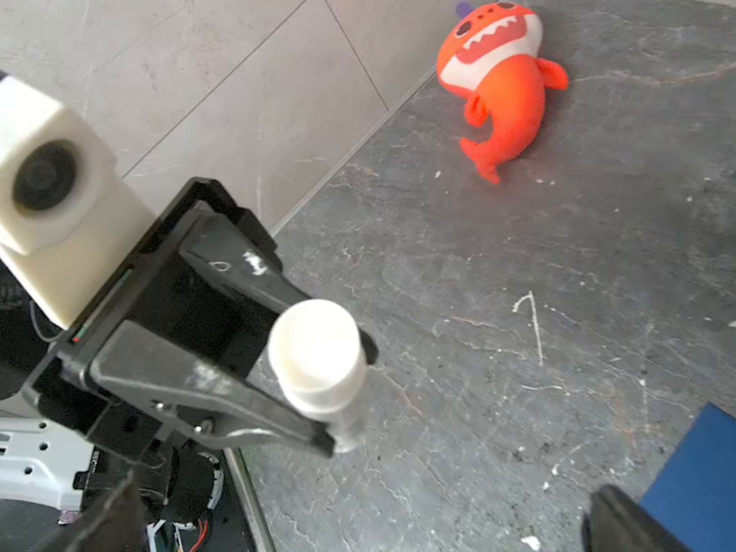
Looking at the image, is the white glue stick at [314, 354] situated on the gripper's left or right?
A: right
B: left
=> B
Estimate the distance from the camera to the white glue stick at [314, 354].
A: 56mm
B: 119mm
=> B
